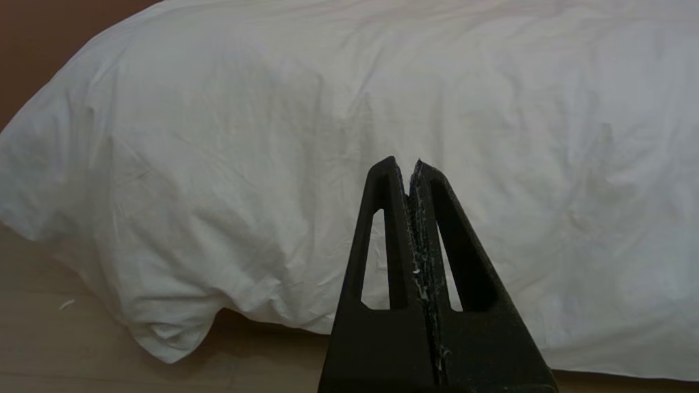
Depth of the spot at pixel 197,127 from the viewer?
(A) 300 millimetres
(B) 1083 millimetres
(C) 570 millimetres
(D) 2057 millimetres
(C)
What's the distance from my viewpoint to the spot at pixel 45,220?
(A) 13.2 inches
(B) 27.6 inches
(B)
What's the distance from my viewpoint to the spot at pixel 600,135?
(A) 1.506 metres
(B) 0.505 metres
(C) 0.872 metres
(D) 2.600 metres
(B)
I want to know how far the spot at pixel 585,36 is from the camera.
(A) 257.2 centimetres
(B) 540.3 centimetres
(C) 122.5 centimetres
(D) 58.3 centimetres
(D)
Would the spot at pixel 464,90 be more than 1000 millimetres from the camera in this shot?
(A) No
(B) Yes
(A)
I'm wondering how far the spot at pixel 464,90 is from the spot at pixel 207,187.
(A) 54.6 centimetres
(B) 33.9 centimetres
(B)
